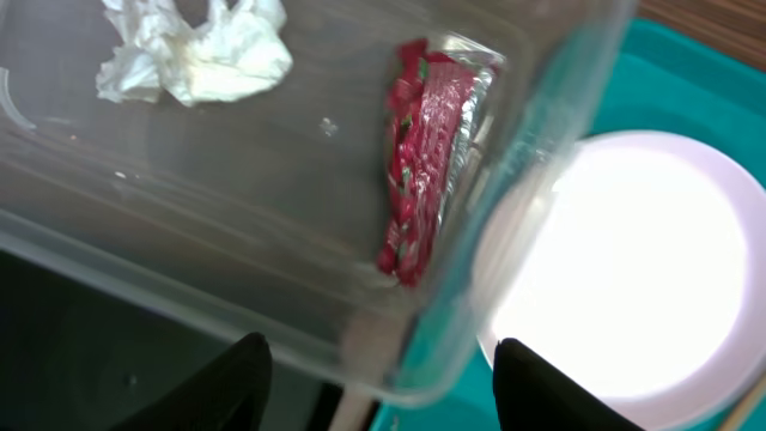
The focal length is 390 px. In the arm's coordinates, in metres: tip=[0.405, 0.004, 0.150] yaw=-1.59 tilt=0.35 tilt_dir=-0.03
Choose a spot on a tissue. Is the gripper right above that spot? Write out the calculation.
Tissue: at (219, 61)
Spot straight below the gripper: (381, 249)
Error right in the picture ≈ -0.083 m
Error up in the picture ≈ 0.100 m
Picture right, in the arm's axes = (cos(yaw), sin(yaw)) = (cos(-1.59), sin(-1.59)) = (-0.019, -1.000)
Picture up, in the arm's axes = (-sin(yaw), cos(yaw)) = (1.000, -0.019)
Move = error right × picture right + error up × picture up = -0.083 × (-0.019, -1.000) + 0.100 × (1.000, -0.019) = (0.102, 0.081) m
Goal = tip + move = (0.405, 0.004) + (0.102, 0.081) = (0.507, 0.085) m
Distance to move = √(0.102² + 0.081²) = 0.130 m
Lined up (within 0.02 m)? 0.130 ≥ 0.02, so no
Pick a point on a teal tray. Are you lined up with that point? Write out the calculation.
Teal tray: at (682, 90)
Spot straight below the gripper: (381, 249)
Error right in the picture ≈ 0.182 m
Error up in the picture ≈ 0.098 m
Picture right, in the arm's axes = (cos(yaw), sin(yaw)) = (cos(-1.59), sin(-1.59)) = (-0.019, -1.000)
Picture up, in the arm's axes = (-sin(yaw), cos(yaw)) = (1.000, -0.019)
Move = error right × picture right + error up × picture up = 0.182 × (-0.019, -1.000) + 0.098 × (1.000, -0.019) = (0.095, -0.184) m
Goal = tip + move = (0.405, 0.004) + (0.095, -0.184) = (0.500, -0.180) m
Distance to move = √(0.095² + (-0.184)²) = 0.207 m
Lined up (within 0.02 m)? 0.207 ≥ 0.02, so no
